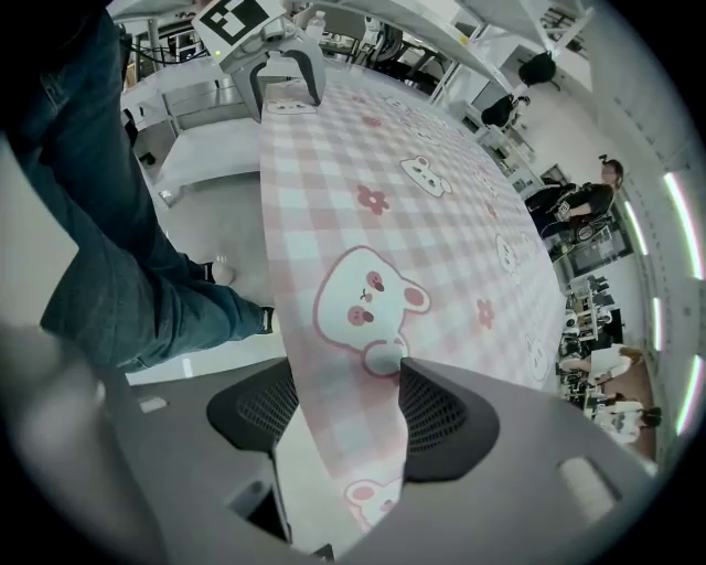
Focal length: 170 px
1. Which is at less depth: the point at column 210, row 173 or the point at column 333, row 370?
point at column 333, row 370
2. Guess how far the point at column 387, row 394 is from the lens. [cm] Digits only.
10.2
3. depth from camera for the point at column 467, row 246
[cm] Digits only.
17.3
4. Distance from camera: which is greater, the point at column 253, row 201 or the point at column 374, row 379?
point at column 253, row 201
5. If I'm looking through this camera, how far away is the point at column 460, row 255 (cm)? Digits only.
16.3
6. I want to know how far the point at column 253, row 201 is from the point at column 374, row 379. [cm] Digits only.
102.3
